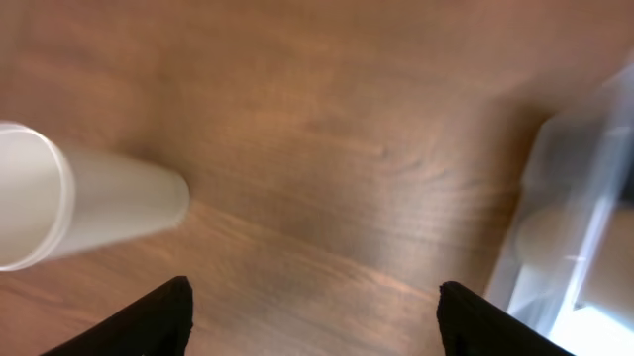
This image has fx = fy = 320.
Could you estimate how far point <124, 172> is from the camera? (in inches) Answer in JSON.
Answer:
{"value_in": 10.1}
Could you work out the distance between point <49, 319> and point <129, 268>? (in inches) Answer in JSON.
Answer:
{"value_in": 4.6}
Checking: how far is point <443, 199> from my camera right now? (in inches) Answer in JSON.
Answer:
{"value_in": 13.0}
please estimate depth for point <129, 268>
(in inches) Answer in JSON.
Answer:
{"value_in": 14.3}
